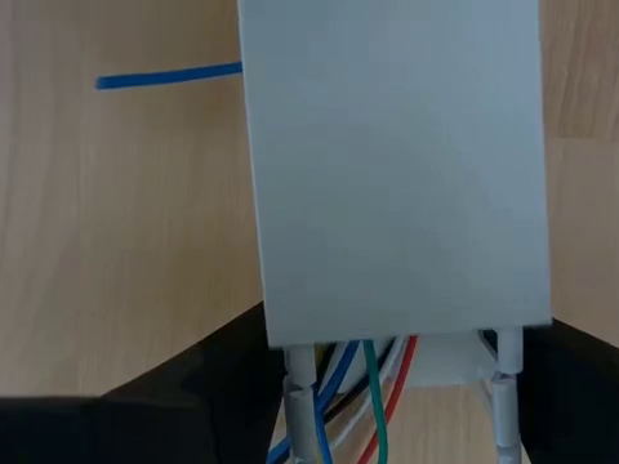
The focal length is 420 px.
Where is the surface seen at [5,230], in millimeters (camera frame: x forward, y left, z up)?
(127, 86, 1)

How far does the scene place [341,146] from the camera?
0.224 ft

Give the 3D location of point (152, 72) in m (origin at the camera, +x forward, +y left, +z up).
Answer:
(0.122, 0.044, 0.045)

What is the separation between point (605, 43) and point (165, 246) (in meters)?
0.142

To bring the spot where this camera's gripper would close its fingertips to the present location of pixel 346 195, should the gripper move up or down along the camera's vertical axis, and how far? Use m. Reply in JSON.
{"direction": "up", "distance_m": 0.026}

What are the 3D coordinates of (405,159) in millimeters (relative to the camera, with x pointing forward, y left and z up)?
(67, -16, 12)

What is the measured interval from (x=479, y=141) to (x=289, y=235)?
0.035 meters

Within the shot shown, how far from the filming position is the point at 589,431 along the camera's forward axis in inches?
2.37

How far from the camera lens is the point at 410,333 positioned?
0.069 meters

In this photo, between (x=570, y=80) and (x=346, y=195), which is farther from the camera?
(x=570, y=80)

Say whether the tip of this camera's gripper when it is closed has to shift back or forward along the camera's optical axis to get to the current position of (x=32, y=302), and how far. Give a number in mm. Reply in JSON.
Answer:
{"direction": "forward", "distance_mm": 20}

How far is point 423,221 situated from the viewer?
6.8 centimetres

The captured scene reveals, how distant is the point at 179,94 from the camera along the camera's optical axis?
0.122m

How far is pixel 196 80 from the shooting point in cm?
12.2

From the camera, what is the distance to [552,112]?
4.57 inches

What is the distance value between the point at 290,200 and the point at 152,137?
2.78 inches

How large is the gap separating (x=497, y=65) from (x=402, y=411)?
0.325ft

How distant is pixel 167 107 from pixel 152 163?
16mm

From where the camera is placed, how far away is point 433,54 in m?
0.066

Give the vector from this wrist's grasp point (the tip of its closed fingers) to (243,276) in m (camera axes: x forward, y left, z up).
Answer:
(0.016, 0.040, 0.007)

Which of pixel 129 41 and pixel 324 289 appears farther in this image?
pixel 129 41

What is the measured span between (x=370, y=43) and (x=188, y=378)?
0.195 feet

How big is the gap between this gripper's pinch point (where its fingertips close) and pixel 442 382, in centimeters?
3.2

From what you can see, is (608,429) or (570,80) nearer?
(608,429)

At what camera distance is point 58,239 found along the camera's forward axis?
12.6cm
